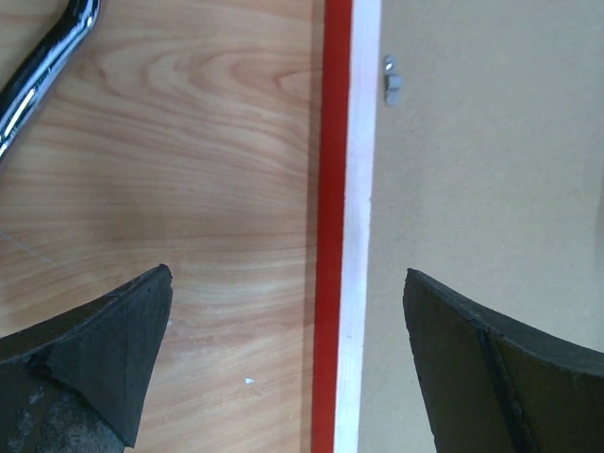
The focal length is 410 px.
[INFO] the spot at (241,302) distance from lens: 185 mm.
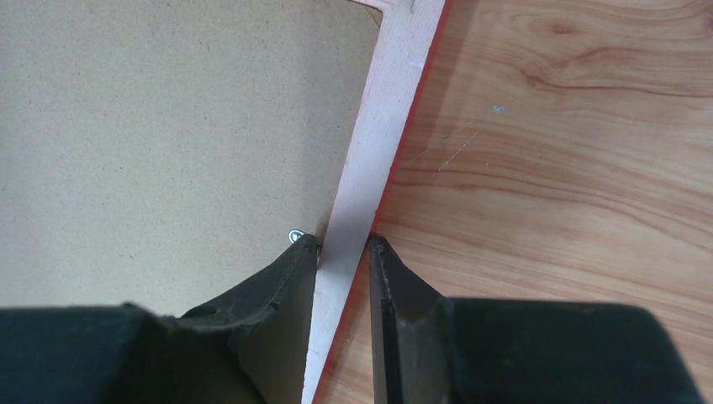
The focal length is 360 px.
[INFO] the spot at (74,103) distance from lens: 172 mm.
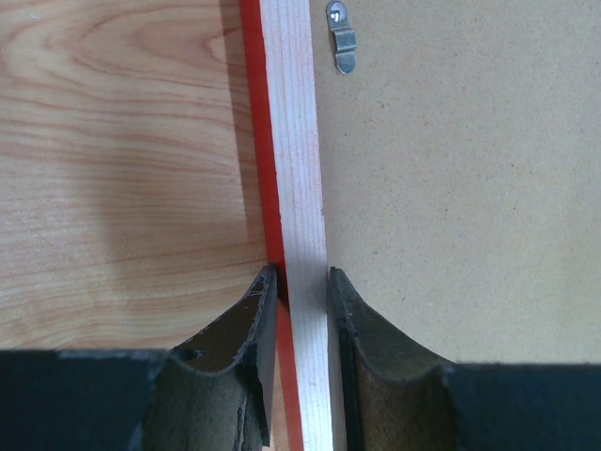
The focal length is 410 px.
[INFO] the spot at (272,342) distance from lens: 131 mm.
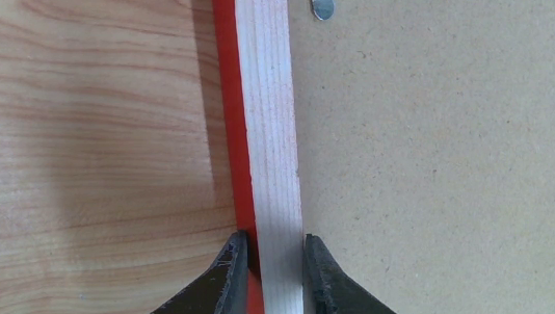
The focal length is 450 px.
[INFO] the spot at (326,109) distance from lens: 152 mm.
